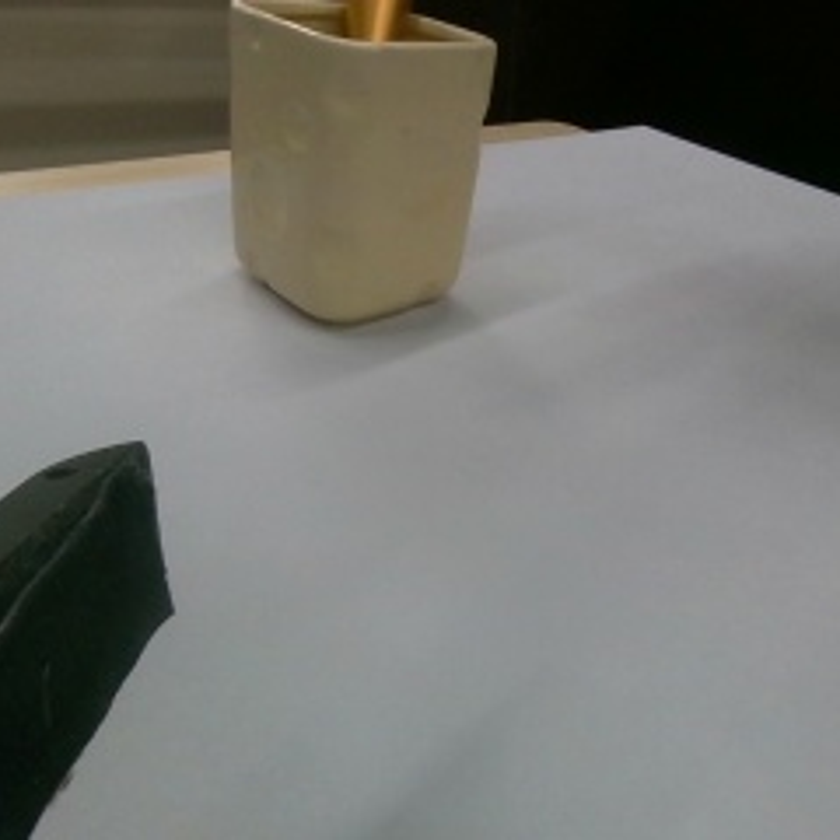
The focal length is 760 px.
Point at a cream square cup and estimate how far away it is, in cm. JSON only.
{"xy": [355, 159], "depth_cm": 26.8}
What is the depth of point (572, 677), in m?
0.187
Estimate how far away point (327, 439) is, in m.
0.252
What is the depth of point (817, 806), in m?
0.167
